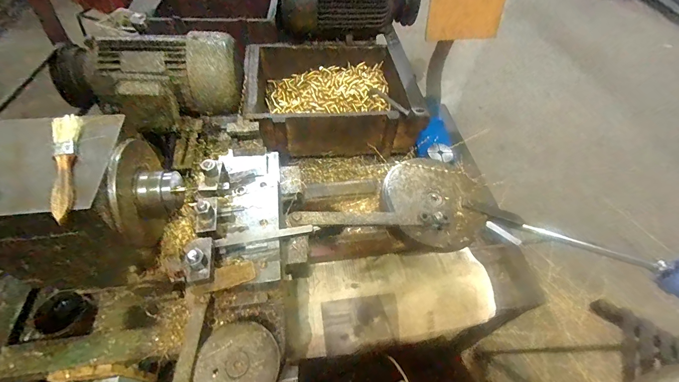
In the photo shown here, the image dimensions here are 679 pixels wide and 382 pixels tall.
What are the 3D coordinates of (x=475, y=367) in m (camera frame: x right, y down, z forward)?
(0.539, 0.697, 1.252)

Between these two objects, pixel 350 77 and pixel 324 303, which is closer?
pixel 324 303

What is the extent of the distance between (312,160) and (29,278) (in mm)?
557

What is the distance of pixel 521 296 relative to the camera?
65.7 cm

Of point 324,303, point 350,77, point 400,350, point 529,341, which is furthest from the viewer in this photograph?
point 529,341

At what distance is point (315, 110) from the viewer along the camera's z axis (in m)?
0.813

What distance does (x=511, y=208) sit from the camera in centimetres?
176.9

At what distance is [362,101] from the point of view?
0.824m

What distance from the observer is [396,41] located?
3.852 feet

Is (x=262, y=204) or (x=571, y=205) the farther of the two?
(x=571, y=205)

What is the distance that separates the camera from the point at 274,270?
1.375ft

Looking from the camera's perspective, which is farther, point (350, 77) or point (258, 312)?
point (350, 77)

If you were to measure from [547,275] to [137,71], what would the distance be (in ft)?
5.826

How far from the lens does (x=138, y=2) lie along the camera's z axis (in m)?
1.110

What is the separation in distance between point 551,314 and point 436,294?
1131mm

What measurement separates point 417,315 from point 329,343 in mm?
167

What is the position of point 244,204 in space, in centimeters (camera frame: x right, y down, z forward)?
(-14.4, 2.1, 48.1)

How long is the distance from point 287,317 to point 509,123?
2.248 metres

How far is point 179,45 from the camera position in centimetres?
64.1

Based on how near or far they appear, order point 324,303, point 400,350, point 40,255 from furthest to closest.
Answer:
point 400,350 > point 324,303 > point 40,255

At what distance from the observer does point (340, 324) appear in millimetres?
569

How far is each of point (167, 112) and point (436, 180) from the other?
55.1 cm

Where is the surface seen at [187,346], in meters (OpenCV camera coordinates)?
(-0.185, 0.190, 0.386)
